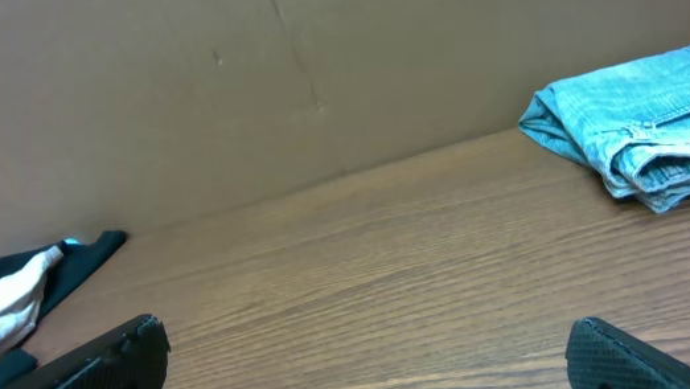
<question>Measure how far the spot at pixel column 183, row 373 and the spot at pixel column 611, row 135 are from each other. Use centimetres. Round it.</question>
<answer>about 44 centimetres</answer>
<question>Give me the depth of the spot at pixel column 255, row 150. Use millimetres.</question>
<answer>about 643 millimetres</answer>
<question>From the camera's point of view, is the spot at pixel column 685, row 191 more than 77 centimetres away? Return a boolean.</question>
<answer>false</answer>
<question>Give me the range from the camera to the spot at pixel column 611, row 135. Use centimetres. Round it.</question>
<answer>about 36 centimetres</answer>
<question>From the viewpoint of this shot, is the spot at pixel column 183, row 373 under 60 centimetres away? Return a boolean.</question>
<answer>true</answer>
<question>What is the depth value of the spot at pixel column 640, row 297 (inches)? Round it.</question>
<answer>about 11 inches</answer>
